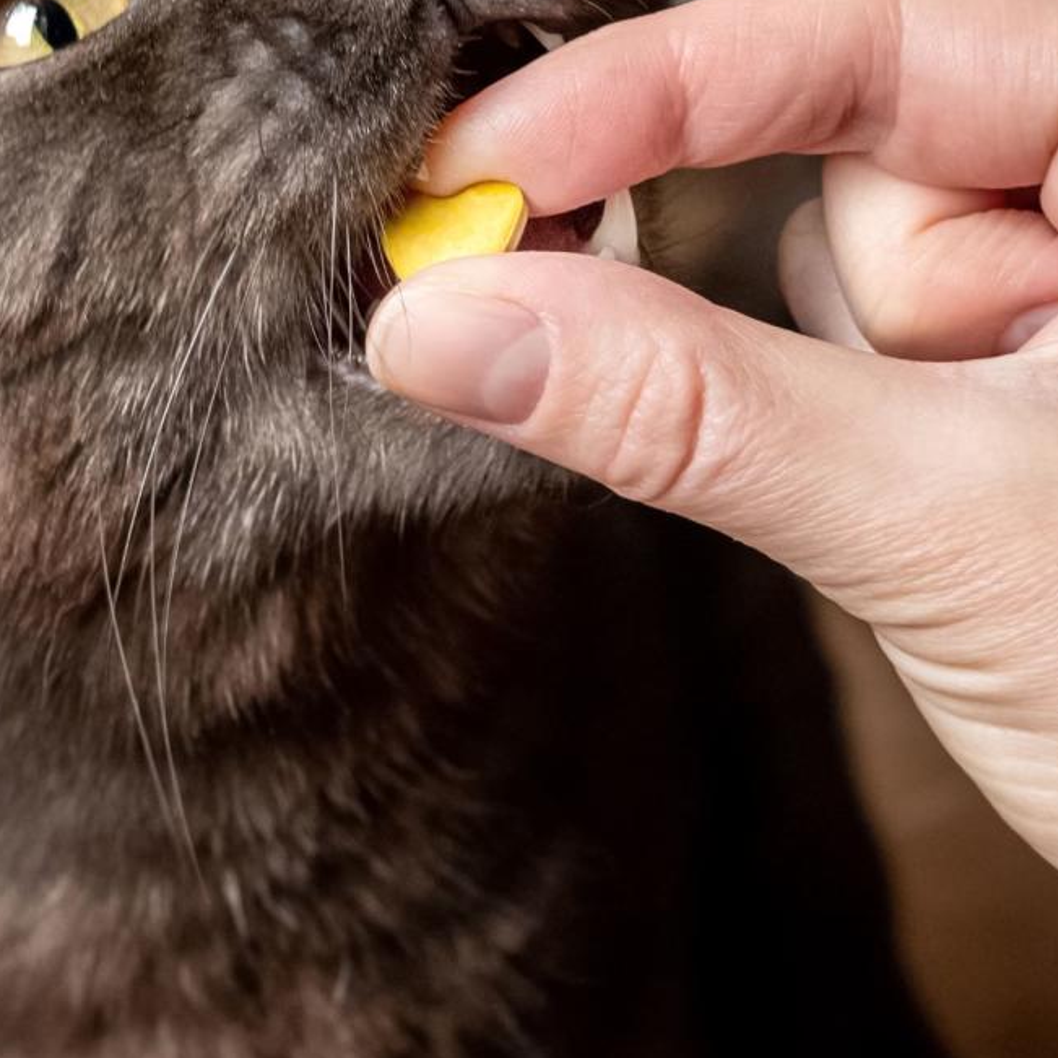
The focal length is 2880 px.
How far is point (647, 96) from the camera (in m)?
0.255
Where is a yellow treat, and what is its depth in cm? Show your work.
Pixel: (455, 226)
Endpoints: (382, 249), (529, 205)
Span in pixels = √((529 − 382)² + (249 − 205)²) = 153 px
Physical span ≈ 1.4 cm
Depth = focal length × physical span ÷ span in pixels = 2880 × 1.4 ÷ 153 = 26.4 cm
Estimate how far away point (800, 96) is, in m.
0.259
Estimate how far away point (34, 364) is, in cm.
28.2
